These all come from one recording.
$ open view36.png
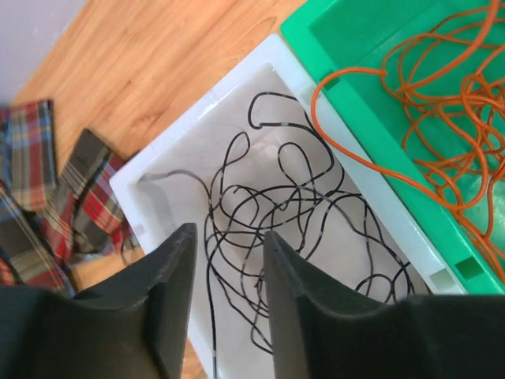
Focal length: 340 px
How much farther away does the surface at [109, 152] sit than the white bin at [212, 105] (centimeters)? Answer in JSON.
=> {"estimate_cm": 11.5}
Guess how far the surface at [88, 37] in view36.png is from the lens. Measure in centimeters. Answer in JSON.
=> {"estimate_cm": 29.8}
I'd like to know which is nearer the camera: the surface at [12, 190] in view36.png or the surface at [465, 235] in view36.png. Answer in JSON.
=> {"estimate": "surface at [465, 235] in view36.png"}
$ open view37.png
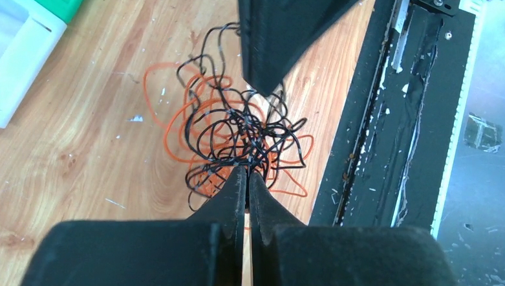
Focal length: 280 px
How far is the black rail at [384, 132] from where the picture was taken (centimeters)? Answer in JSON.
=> {"estimate_cm": 36.2}
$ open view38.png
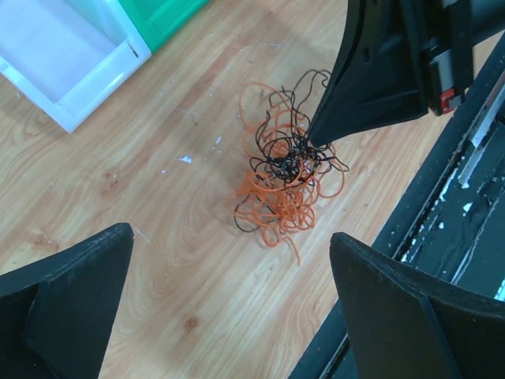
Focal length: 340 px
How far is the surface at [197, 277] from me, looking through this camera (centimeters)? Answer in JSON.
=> {"estimate_cm": 35.3}
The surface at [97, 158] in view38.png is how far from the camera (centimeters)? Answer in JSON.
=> {"estimate_cm": 35.3}
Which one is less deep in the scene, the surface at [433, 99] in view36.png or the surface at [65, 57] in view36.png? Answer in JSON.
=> {"estimate": "surface at [433, 99] in view36.png"}
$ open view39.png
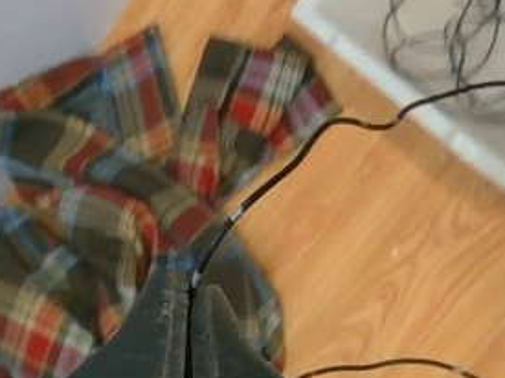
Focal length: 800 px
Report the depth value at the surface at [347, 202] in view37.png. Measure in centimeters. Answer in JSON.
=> {"estimate_cm": 34.2}
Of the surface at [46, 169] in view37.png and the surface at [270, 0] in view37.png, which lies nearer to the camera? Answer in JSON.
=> {"estimate": "surface at [270, 0] in view37.png"}
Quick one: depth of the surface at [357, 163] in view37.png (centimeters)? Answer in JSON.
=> {"estimate_cm": 35.1}
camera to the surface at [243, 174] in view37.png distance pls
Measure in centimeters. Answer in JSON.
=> {"estimate_cm": 13.5}
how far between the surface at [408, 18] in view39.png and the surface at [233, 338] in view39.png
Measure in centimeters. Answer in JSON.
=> {"estimate_cm": 43.3}
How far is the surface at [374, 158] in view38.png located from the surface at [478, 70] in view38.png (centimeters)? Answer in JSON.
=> {"estimate_cm": 20.5}
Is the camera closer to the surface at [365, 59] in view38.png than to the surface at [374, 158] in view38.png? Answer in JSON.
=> {"estimate": true}
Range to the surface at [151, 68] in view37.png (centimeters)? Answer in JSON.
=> {"estimate_cm": 31.8}
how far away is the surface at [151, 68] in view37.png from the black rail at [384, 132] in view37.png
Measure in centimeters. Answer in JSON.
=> {"estimate_cm": 29.9}
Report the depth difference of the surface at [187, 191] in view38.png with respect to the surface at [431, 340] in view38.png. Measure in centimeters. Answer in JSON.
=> {"estimate_cm": 29.1}
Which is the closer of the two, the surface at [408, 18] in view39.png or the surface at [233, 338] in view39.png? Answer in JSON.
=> {"estimate": "surface at [233, 338] in view39.png"}
